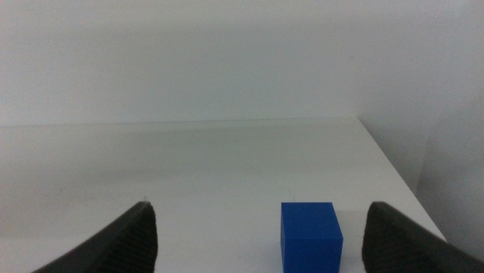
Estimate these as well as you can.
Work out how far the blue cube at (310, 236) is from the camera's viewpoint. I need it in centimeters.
About 29.5 centimetres
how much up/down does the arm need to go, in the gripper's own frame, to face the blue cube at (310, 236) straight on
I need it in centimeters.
Down 10.9 centimetres
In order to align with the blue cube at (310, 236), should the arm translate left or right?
Right
